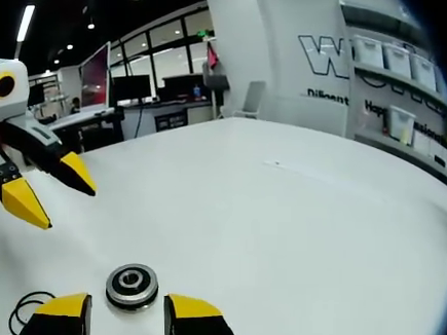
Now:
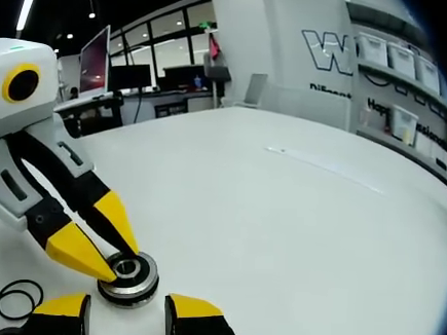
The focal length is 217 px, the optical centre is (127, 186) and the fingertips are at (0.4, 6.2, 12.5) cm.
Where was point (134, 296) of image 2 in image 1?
[137, 302]
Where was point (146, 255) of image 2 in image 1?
[147, 268]
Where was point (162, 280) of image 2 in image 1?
[161, 286]
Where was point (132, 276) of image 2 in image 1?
[135, 286]
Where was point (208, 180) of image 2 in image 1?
[204, 195]
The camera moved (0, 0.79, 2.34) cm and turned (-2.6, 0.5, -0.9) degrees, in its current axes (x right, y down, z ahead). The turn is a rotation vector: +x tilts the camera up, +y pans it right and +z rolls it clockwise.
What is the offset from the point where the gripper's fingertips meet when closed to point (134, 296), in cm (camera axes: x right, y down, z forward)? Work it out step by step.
In image 1: (137, 302)
Lens distortion: too large to triangulate
Estimated depth ≈ 12.5 cm
Right of the camera ≈ 0.5 cm
Down from the camera ≈ 6.9 cm
From the fingertips = (right, down, depth) − fingertips = (0.5, 6.9, 12.5) − (0.4, 6.2, 12.5) = (0.1, 0.7, 0.0) cm
Between the fingers? yes
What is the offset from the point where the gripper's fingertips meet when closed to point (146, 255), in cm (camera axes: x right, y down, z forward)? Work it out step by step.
In image 1: (147, 268)
Lens distortion: small
Corrected for the turn = (147, 268) rotated by (2.6, -0.5, 0.9) degrees = (144, 257)
Shift in x = 144 − 146 = -2 px, too small to triangulate
Estimated depth ≈ 15.1 cm
Right of the camera ≈ 1.3 cm
Down from the camera ≈ 5.0 cm
From the fingertips = (right, down, depth) − fingertips = (1.3, 5.0, 15.1) − (0.4, 6.2, 12.5) = (0.9, -1.2, 2.6) cm
Between the fingers? no
